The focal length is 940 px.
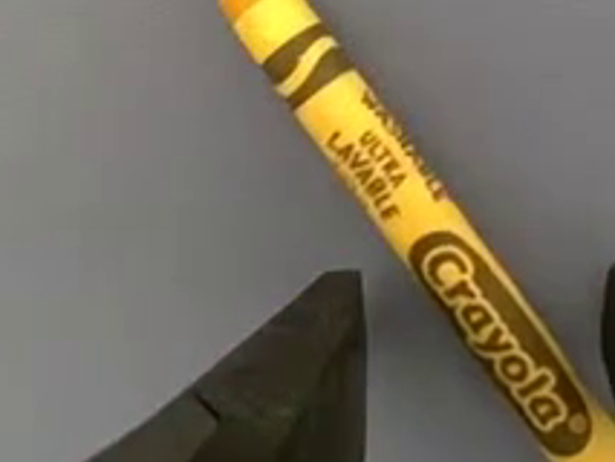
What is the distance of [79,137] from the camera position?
0.114m

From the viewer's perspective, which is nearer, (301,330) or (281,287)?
(301,330)

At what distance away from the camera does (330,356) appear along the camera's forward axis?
80mm

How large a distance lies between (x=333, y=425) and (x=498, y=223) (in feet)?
0.114

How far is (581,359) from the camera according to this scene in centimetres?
10.5

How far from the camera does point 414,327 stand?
10.9 cm

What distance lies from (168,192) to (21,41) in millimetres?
25

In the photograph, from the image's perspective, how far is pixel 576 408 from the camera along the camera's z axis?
0.100 metres

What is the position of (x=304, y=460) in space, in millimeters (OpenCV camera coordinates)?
(0, 16, 69)

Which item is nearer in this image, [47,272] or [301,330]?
[301,330]

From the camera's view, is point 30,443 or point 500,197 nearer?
point 500,197

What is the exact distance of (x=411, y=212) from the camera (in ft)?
0.324

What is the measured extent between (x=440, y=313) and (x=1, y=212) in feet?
0.180

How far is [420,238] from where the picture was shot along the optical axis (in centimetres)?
9.9

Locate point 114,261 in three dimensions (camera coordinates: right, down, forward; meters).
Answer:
(-0.023, 0.003, 0.116)

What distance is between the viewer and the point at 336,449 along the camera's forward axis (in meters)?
0.081
